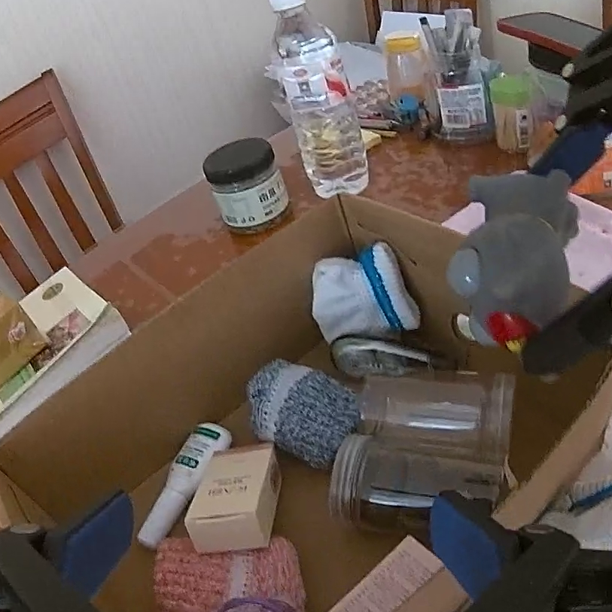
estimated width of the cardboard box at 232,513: 5.0 cm
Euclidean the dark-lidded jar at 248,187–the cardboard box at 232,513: 33.6 cm
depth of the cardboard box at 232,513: 27.9 cm
